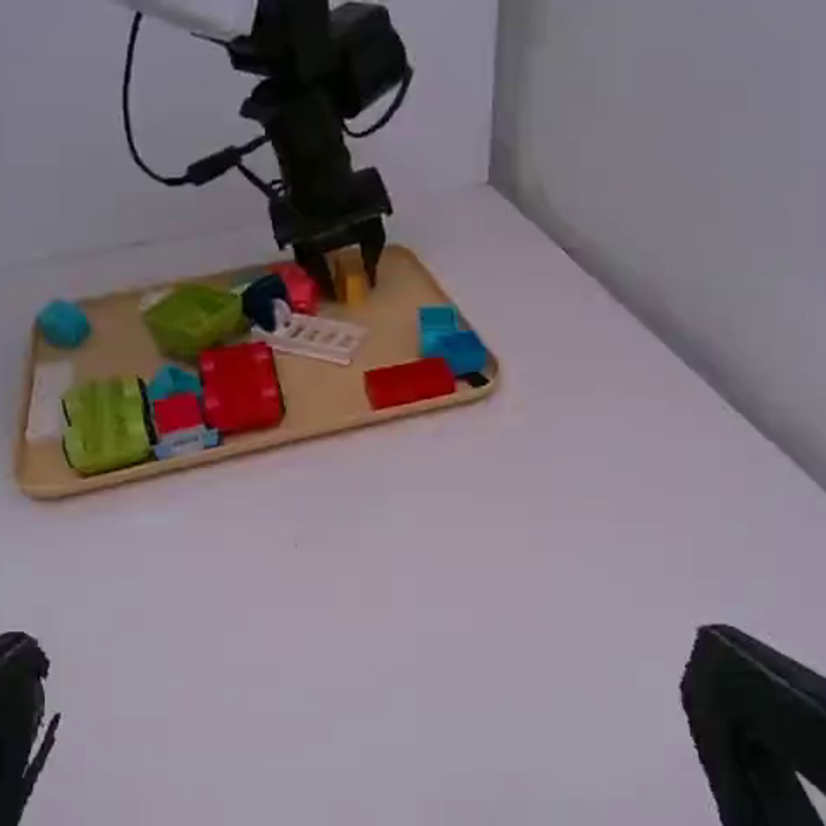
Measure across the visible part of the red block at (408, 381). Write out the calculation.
Physical span ≈ 6.7 cm
Edges: (366, 391), (450, 373)
Span in the image = √((450 - 366)² + (391 - 373)²) = 86 px
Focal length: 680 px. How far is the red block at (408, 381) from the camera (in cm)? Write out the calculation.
Distance = focal length × physical span / span in the image = 680 × 6.7 / 86 = 53.0 cm
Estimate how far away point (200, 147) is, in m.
0.732
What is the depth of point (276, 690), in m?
0.360
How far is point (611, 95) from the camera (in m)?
0.611
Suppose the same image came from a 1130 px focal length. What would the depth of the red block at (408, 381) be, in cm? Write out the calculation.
Distance = focal length × physical span / span in the image = 1130 × 6.7 / 86 = 88.0 cm
